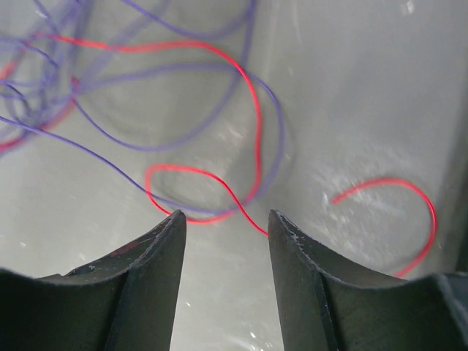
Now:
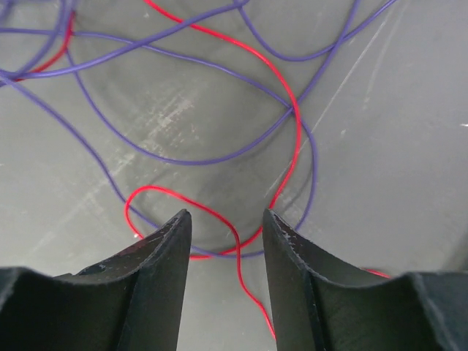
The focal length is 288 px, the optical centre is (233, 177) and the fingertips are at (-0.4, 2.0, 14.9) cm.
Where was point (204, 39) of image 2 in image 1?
[156, 54]
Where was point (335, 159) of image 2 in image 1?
[294, 94]
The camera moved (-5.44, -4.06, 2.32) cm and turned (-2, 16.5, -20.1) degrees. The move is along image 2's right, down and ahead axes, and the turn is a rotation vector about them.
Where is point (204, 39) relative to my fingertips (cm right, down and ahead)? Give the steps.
Same point in image 1: (156, 54)
Lens distortion: small
With the camera's turn undone = (156, 54) rotated by (2, -16.5, 20.1) degrees = (115, -9)
Disparity in x = 115 - 204 = -89 px
Pixels from centre = 115 - 233 = -118 px
Depth = (focal length * move right - pixels from centre * move ahead) / disparity = (288 * (-5.44) - (-118) * 2.32) / (-89) = (-1566.72 - (-273.76)) / (-89) = -1292.96 / (-89) = 14.5 cm
Right of the camera = (x - centre x) * depth / focal length = (204 - 233) * 14.5 / 288 = -1.5 cm
Down from the camera = (y - centre y) * depth / focal length = (39 - 177) * 14.5 / 288 = -6.9 cm
Offset = (right, down, depth) - fingertips = (-1.5, -6.9, 14.5) - (-0.4, 2.0, 14.9) = (-1.1, -8.9, -0.4) cm
Between the fingers? no
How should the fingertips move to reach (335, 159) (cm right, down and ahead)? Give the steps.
Same point in image 1: (294, 94)
Lens distortion: small
With the camera's turn undone = (294, 94) rotated by (2, -16.5, 20.1) degrees = (238, 97)
Disparity in x = 238 - 335 = -97 px
Pixels from centre = 238 - 233 = 5 px
Depth = (focal length * move right - pixels from centre * move ahead) / disparity = (288 * (-5.44) - 5 * 2.32) / (-97) = (-1566.72 - 11.6) / (-97) = -1578.32 / (-97) = 16.3 cm
Right of the camera = (x - centre x) * depth / focal length = (335 - 233) * 16.3 / 288 = 5.8 cm
Down from the camera = (y - centre y) * depth / focal length = (159 - 177) * 16.3 / 288 = -1.0 cm
Offset = (right, down, depth) - fingertips = (5.8, -1.0, 16.3) - (-0.4, 2.0, 14.9) = (6.2, -3.0, 1.4) cm
Between the fingers? no
